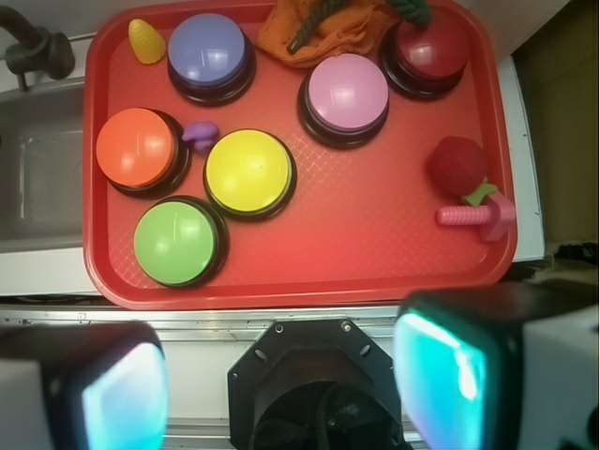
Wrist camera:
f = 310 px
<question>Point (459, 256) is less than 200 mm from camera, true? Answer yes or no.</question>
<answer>No.</answer>
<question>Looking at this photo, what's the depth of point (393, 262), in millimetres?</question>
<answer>About 306 mm.</answer>
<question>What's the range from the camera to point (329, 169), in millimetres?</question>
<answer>About 312 mm.</answer>
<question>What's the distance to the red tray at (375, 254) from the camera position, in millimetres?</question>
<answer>About 306 mm.</answer>
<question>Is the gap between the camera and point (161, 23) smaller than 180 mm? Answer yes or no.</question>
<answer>No.</answer>
